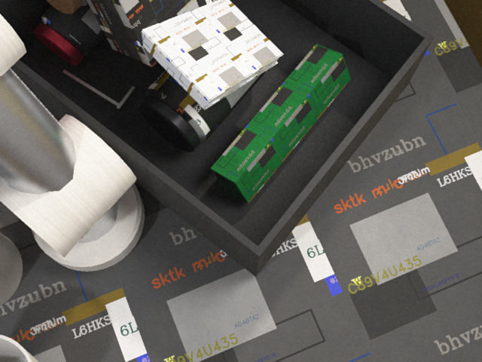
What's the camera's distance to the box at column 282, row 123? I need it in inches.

30.9

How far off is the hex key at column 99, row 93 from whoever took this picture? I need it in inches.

33.4

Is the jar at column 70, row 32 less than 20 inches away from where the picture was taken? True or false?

False.

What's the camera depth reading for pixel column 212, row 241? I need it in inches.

31.4

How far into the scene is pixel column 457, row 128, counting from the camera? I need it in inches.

33.4

